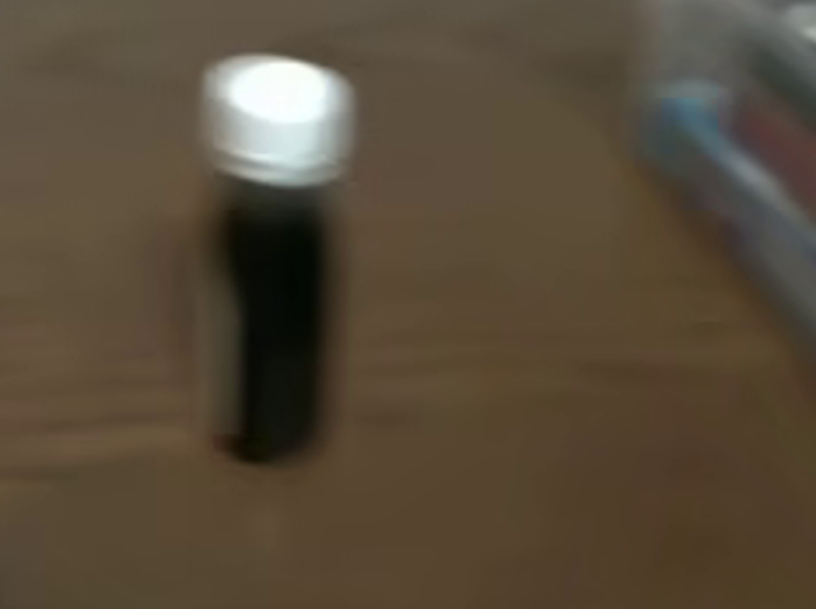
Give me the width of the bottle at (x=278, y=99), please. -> about 32 millimeters
